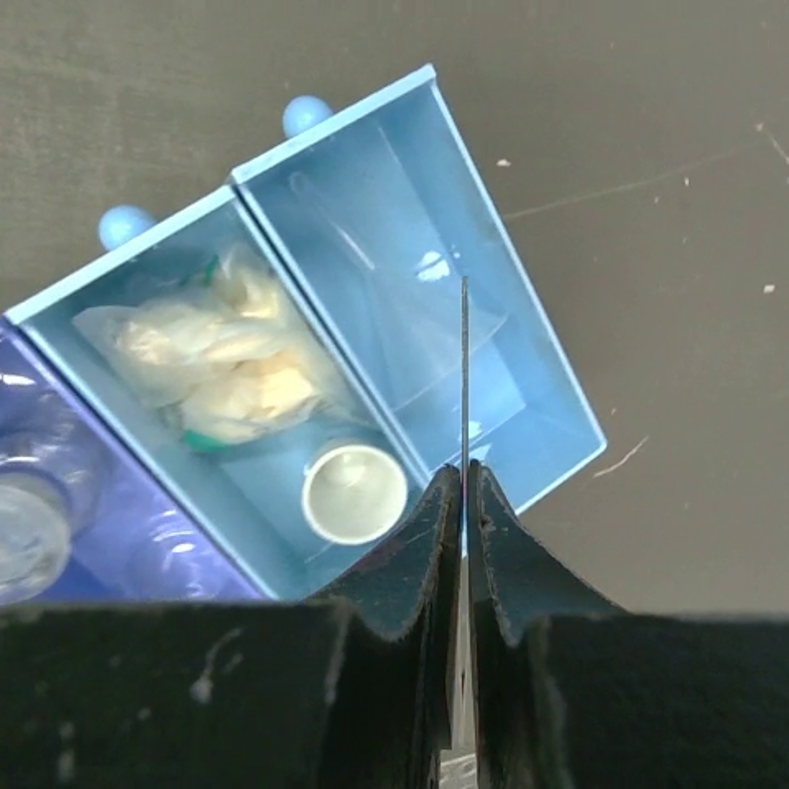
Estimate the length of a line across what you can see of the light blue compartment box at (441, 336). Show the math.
Real size: about 16.6 cm
Edges: (329, 118), (529, 505)
Apparent size = sqrt((529 - 329)^2 + (505 - 118)^2) = 436 px
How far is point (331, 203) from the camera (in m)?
0.277
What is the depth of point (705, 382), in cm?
38.8
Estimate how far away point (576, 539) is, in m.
0.384
